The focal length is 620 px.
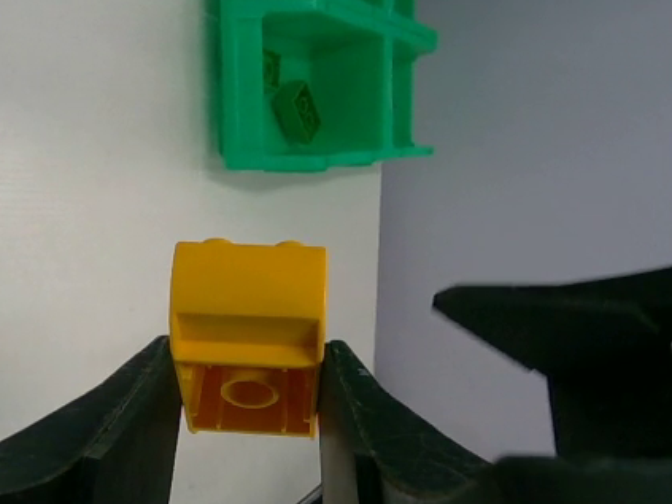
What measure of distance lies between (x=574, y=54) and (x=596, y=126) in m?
0.084

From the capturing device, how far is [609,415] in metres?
0.241

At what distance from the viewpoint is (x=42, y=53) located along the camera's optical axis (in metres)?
0.326

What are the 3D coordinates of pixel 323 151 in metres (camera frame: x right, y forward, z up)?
(-0.013, 0.575, 0.091)

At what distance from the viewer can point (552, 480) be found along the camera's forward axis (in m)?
0.034

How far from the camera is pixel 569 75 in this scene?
0.736 meters

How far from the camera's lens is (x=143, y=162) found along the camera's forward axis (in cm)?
40.2

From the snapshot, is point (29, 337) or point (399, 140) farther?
point (399, 140)

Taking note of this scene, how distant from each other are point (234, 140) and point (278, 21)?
0.320ft

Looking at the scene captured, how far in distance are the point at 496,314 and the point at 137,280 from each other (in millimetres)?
260

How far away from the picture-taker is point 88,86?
0.356 m

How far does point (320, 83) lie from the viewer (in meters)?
0.588

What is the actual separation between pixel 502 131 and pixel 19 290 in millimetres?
604

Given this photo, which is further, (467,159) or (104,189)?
(467,159)

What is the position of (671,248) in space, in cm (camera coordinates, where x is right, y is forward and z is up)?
(36.0, 70.9, 0.2)

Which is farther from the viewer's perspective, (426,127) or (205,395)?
(426,127)

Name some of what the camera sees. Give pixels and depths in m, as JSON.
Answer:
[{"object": "yellow brick", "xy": [247, 307], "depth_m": 0.118}, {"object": "tray", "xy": [315, 2], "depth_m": 0.442}]

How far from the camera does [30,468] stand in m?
0.068
